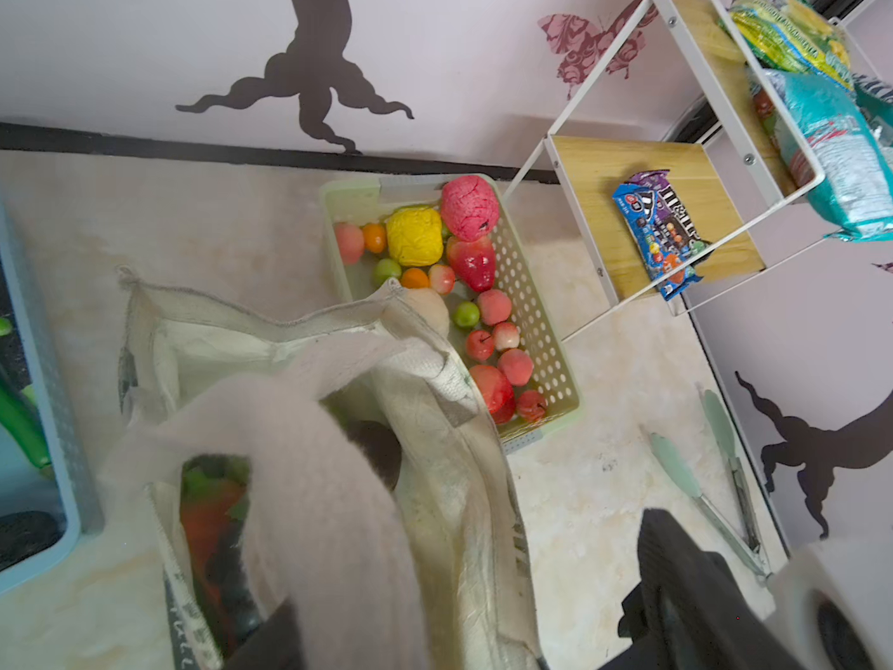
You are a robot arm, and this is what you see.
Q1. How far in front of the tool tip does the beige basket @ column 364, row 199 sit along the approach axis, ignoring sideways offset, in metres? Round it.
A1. 0.39 m

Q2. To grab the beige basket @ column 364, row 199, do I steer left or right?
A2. left

